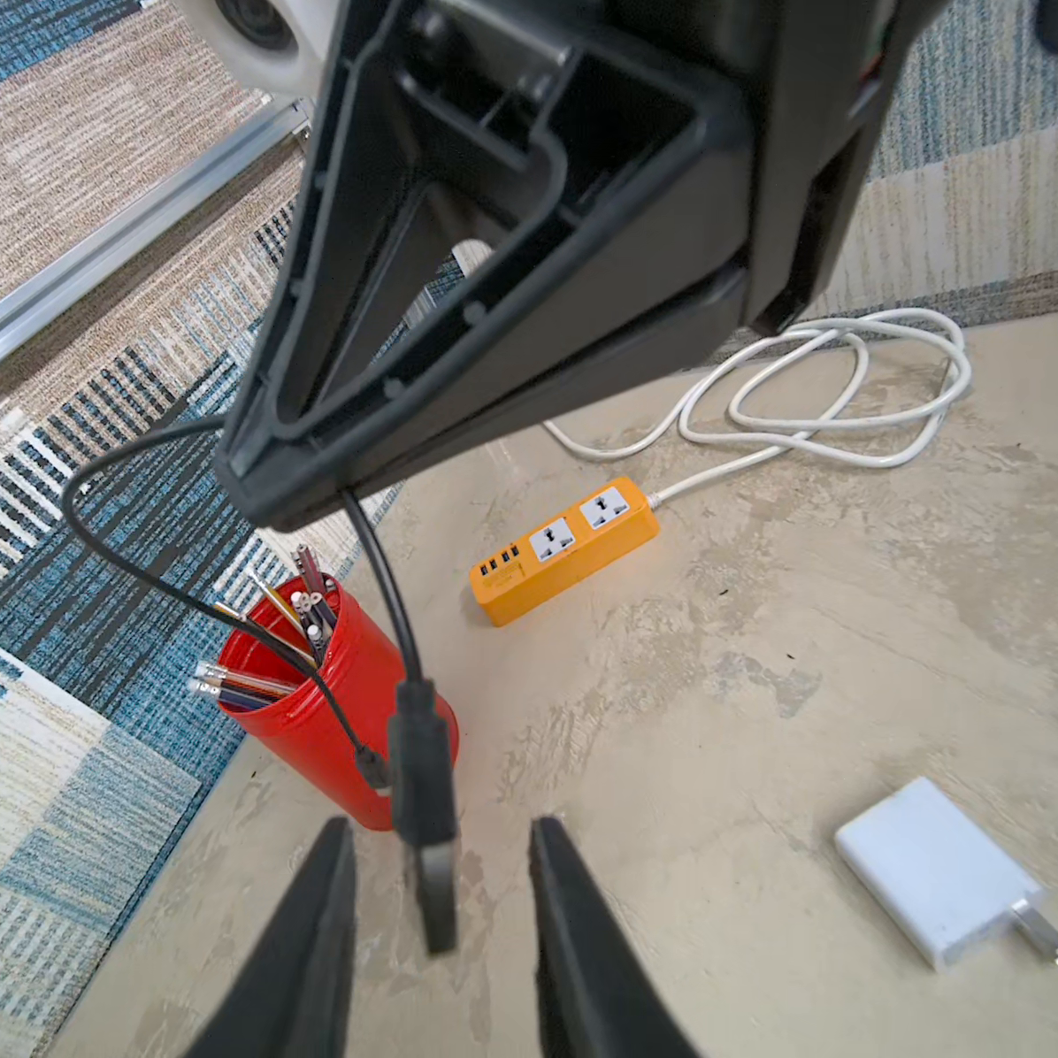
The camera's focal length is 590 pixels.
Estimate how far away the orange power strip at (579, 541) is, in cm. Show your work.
True size ≈ 15.6 cm
Edges: (479, 602), (646, 501)
Apparent size = √((646 - 479)² + (602 - 501)²) = 195 px
Distance = focal length × true size / apparent size = 590 × 15.6 / 195 = 47.2 cm
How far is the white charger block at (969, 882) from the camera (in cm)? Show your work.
True size ≈ 5.1 cm
Edges: (907, 934), (1005, 853)
Apparent size = √((1005 - 907)² + (934 - 853)²) = 127 px
Distance = focal length × true size / apparent size = 590 × 5.1 / 127 = 23.7 cm
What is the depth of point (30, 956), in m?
0.47
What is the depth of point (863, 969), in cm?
26.2
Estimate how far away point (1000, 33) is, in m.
0.40
